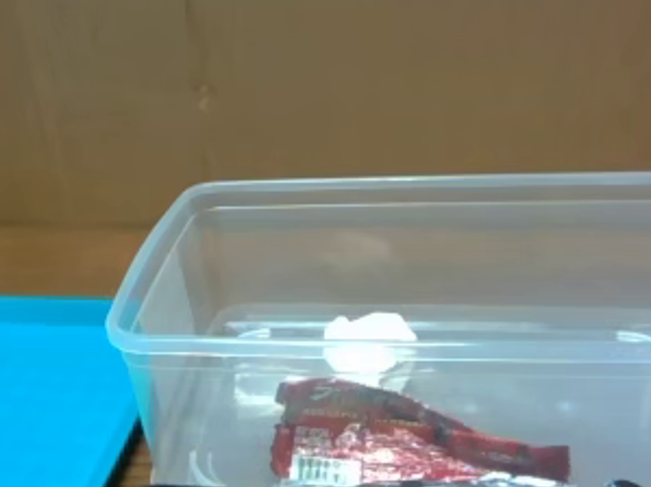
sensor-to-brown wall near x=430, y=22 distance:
22 in
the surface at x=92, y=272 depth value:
22 in
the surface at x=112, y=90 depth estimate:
23 in
